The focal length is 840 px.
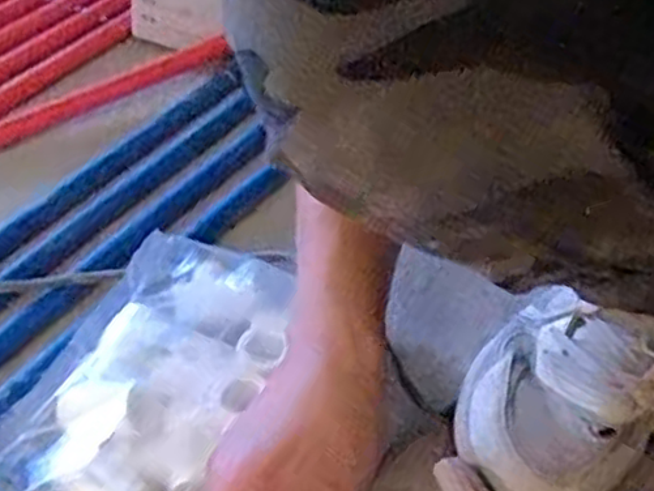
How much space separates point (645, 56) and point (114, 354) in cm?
40.2

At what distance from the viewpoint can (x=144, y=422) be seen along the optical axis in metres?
0.492

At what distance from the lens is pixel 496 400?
0.513 m

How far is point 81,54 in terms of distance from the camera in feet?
2.714

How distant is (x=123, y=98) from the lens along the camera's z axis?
2.536 feet

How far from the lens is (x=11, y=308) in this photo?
0.596 metres

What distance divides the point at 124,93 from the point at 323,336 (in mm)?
441

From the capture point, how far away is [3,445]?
49.4cm

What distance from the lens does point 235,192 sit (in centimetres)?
68.5

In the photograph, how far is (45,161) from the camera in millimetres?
716

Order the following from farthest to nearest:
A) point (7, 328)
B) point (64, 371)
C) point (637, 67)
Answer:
point (7, 328) → point (64, 371) → point (637, 67)

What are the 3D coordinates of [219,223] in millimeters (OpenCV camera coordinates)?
(-86, -17, 667)

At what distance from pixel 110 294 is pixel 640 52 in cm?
44.4

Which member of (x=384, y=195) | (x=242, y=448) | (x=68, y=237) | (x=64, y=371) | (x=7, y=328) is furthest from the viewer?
(x=68, y=237)

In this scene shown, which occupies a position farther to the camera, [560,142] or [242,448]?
[242,448]

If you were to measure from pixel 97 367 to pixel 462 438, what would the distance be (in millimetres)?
233

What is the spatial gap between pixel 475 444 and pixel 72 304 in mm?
300

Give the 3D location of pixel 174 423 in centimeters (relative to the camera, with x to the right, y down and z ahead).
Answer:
(-9.2, 10.7, 49.7)

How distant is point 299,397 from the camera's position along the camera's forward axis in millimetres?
418

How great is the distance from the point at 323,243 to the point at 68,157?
36.3 cm

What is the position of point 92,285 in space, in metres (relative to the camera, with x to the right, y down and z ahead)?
(-0.174, 0.029, 0.610)

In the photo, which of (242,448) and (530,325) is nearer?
(242,448)

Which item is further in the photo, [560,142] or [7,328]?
[7,328]
